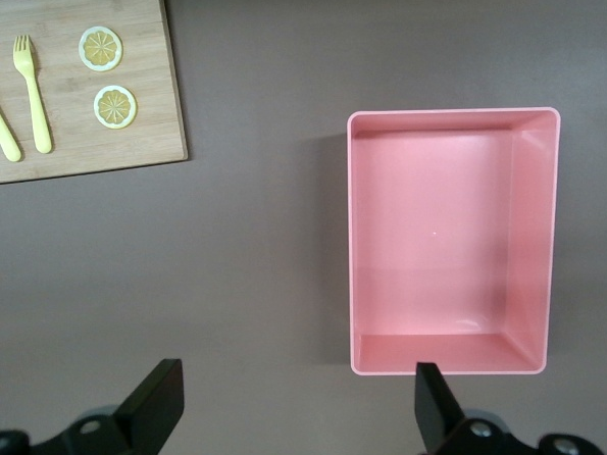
To center the gripper on the bin at pixel 351,236, go left or right?
Right

How far in the gripper's pointing direction does the bin at pixel 351,236 lie beyond the fingertips (mm)? Roughly is fine. Spell it out.
Three hundred seven millimetres

Up or down, in the image from the gripper's camera, to point the fingers at the bin at pixel 351,236?
Up

